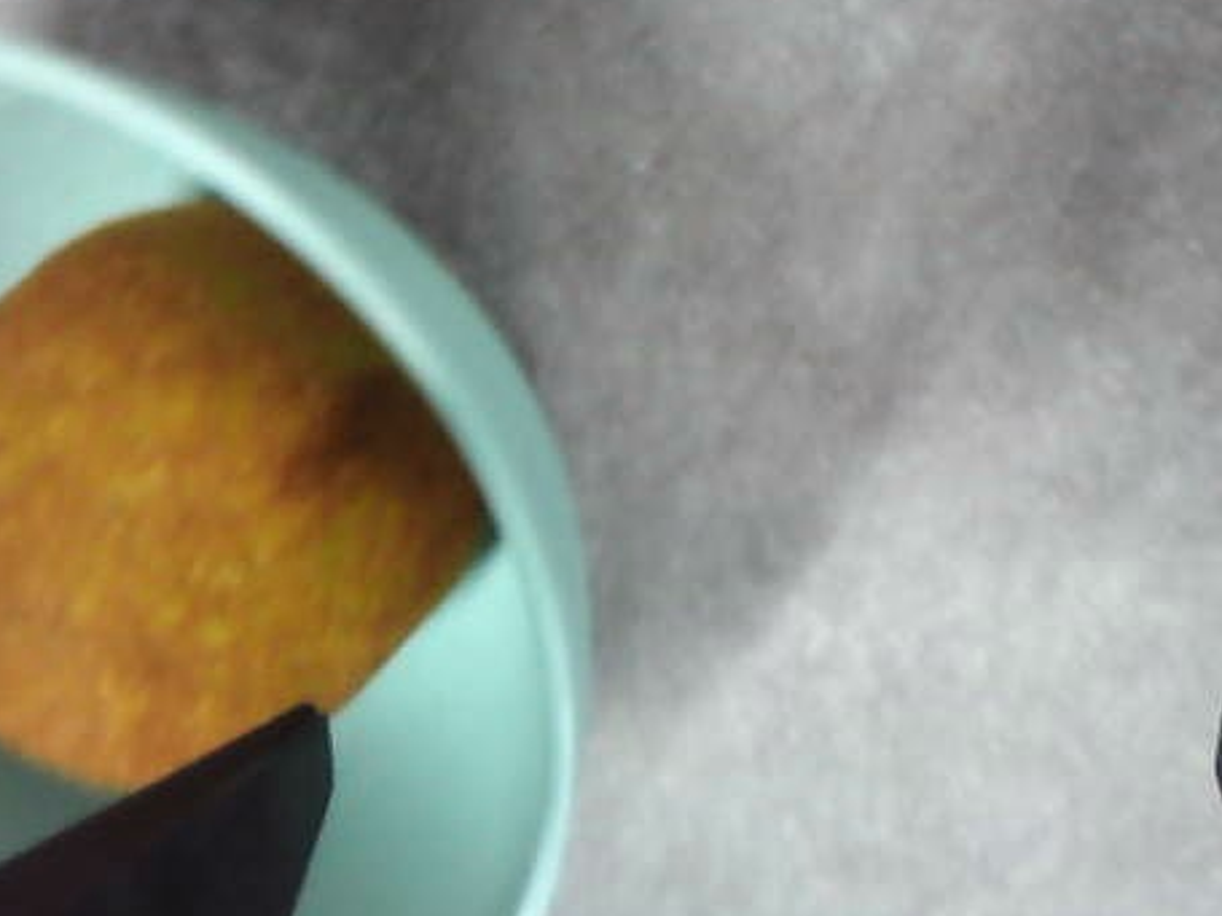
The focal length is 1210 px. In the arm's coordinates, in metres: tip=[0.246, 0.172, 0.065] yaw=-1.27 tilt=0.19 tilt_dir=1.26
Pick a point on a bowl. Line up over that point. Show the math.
Bowl: pixel (28, 146)
Spot straight below the gripper: (827, 592)
Offset right in the picture ≈ -0.094 m
Offset up in the picture ≈ 0.056 m
Picture right, in the arm's axes = (cos(yaw), sin(yaw)) = (cos(-1.27), sin(-1.27)) = (0.296, -0.955)
Picture up, in the arm's axes = (-sin(yaw), cos(yaw)) = (0.955, 0.296)
Move = offset right × picture right + offset up × picture up = -0.094 × (0.296, -0.955) + 0.056 × (0.955, 0.296) = (0.026, 0.106) m
New position = tip + move = (0.246, 0.172) + (0.026, 0.106) = (0.272, 0.278) m
Distance to move = √(0.026² + 0.106²) = 0.109 m
Lined up to begin with (within 0.02 m)? 0.109 ≥ 0.02, so no
